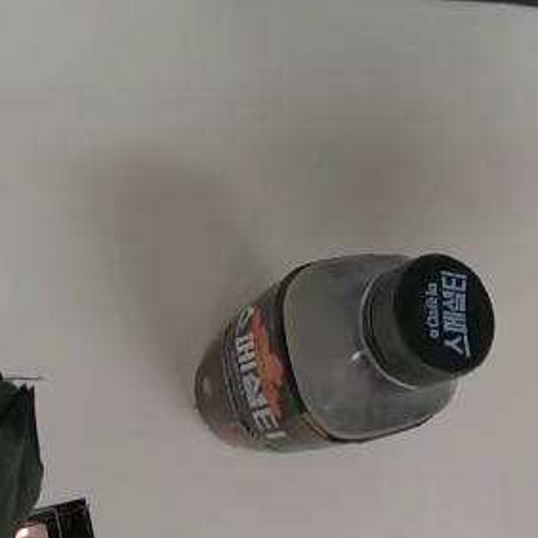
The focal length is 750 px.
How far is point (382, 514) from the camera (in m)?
0.390
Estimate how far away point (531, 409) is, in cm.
45.5
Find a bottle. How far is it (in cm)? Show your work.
Location: (355, 346)
Edges: (331, 261), (356, 442)
Span in pixels = √((356 − 331)² + (442 − 261)²) = 183 px
Physical span ≈ 6.4 cm
Depth = focal length × physical span ÷ span in pixels = 750 × 6.4 ÷ 183 = 26.2 cm
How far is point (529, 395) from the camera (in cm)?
45.6
